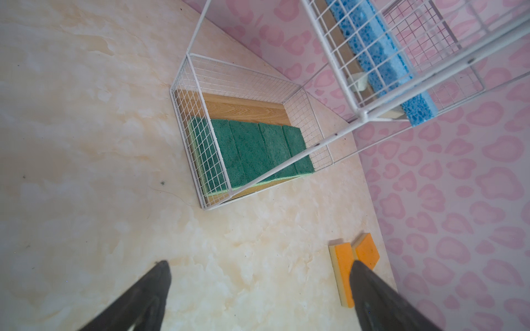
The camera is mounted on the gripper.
Prompt: A robot computes the horizontal offset from the green sponge at column 293, row 133 to the blue sponge at column 420, row 108 in image pixels, with x increasing rightward. Is that offset negative or positive?
Response: Positive.

Prompt: Which way, rightward or leftward in the camera's view, must the blue sponge at column 420, row 108 be slid to knock into the green sponge at column 293, row 133?
Response: Leftward.

Prompt: Which statement about distance from the camera is false: the blue sponge at column 420, row 108 is nearer or the green sponge at column 293, row 133 is nearer?
Response: The green sponge is nearer.

